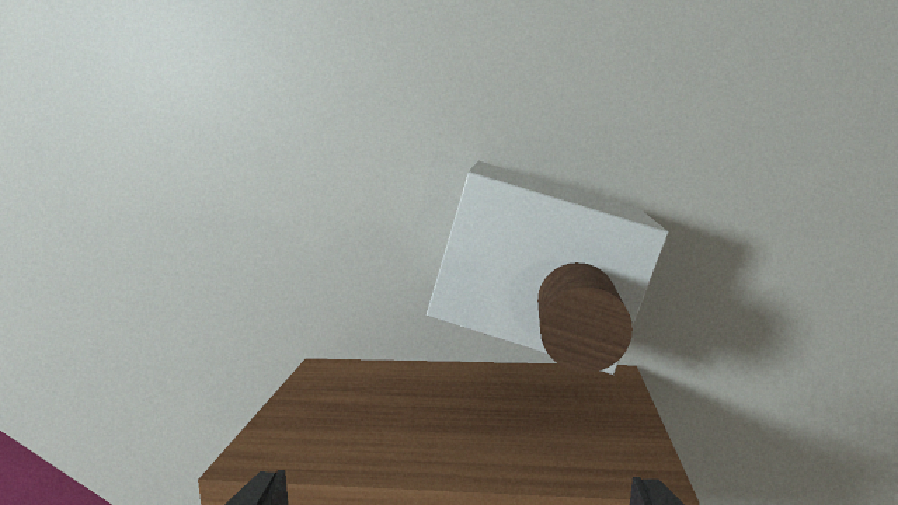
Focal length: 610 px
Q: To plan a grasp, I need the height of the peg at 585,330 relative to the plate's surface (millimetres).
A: roughly 32 mm
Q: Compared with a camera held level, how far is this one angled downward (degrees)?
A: roughly 76 deg
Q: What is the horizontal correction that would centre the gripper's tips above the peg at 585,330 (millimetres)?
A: roughly 32 mm
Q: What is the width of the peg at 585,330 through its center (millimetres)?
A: roughly 29 mm
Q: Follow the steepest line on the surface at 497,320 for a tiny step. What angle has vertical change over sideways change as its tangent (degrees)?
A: roughly 0 deg
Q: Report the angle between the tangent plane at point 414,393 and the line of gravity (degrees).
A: roughly 0 deg
